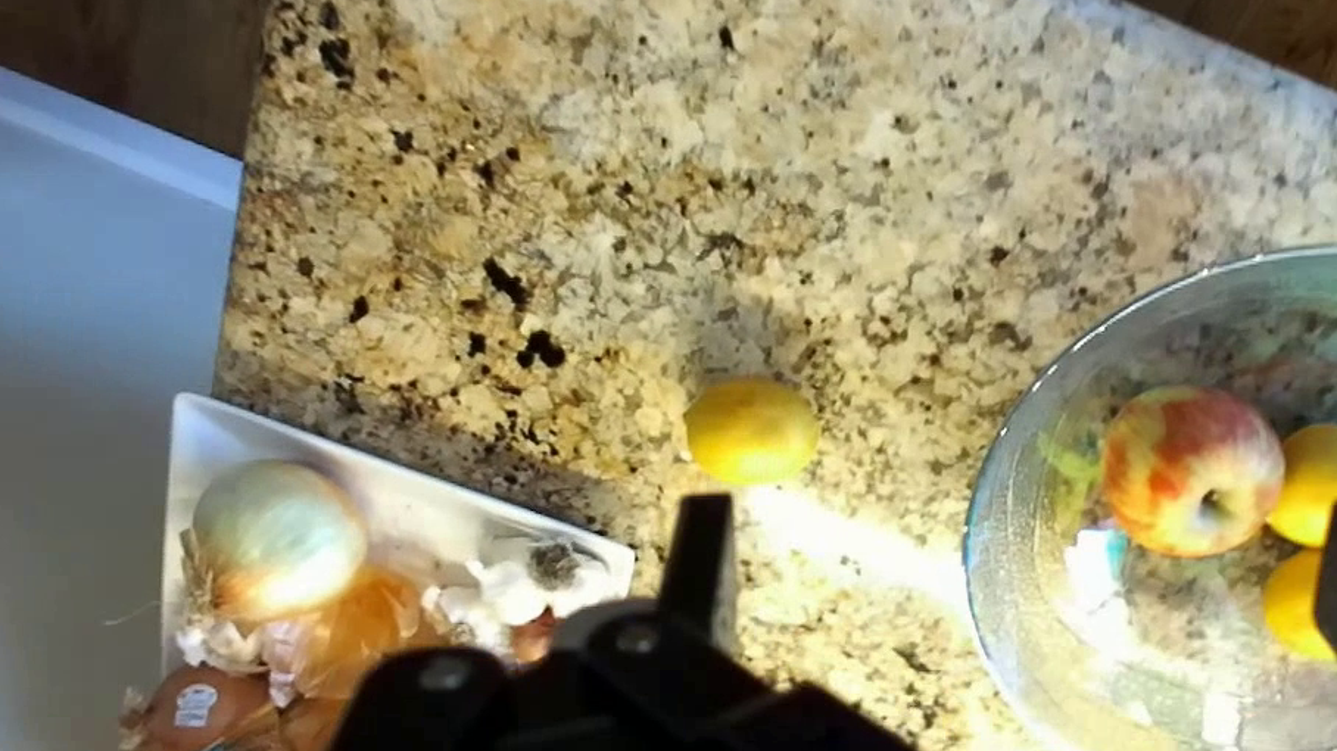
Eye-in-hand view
Edge to edge, how wide is the apple @ (1194, 451) (centimeters)?
Answer:
8.1 cm.
